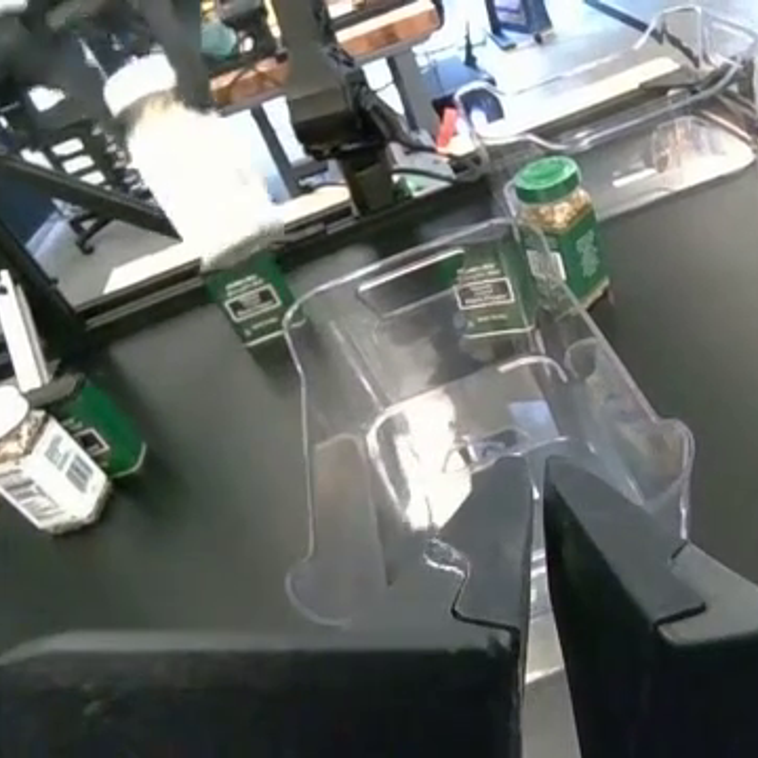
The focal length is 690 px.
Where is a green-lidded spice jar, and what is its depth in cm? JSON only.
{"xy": [72, 399], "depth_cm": 41.0}
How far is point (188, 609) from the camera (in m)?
0.375
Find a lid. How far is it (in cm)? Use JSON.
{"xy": [550, 177], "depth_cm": 39.5}
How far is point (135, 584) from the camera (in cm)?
39.9
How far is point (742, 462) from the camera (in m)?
0.342
